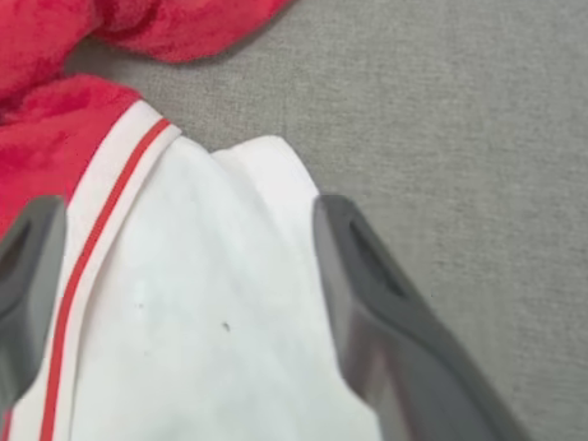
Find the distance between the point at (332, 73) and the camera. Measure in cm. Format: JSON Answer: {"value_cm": 25.1}
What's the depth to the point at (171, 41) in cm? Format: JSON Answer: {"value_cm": 23.4}
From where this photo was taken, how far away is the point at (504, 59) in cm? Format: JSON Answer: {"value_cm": 26.8}
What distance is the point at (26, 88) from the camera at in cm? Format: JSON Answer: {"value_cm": 20.3}
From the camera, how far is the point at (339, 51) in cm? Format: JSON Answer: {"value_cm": 25.8}
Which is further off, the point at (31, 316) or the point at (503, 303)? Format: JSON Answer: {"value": "point at (503, 303)"}
